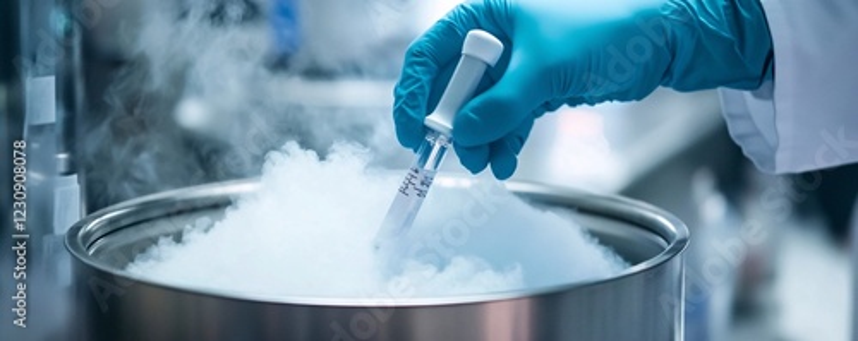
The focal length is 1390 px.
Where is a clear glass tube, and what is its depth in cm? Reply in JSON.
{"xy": [414, 189], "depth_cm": 68.2}
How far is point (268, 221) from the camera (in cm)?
69.6
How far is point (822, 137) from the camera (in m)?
0.76
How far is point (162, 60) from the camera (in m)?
0.79
